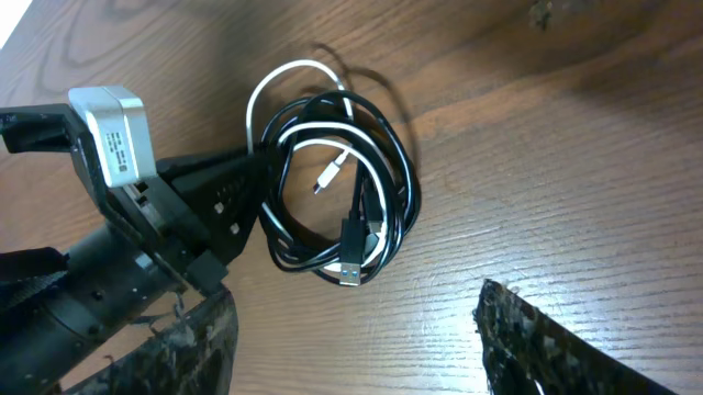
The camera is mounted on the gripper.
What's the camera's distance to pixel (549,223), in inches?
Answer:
7.3 inches
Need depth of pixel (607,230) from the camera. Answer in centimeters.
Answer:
17.4 centimeters
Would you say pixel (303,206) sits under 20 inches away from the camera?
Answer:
Yes
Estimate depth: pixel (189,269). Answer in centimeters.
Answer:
18.3 centimeters
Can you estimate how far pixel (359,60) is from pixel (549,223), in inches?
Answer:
5.8 inches
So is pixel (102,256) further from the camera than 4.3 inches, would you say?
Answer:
Yes
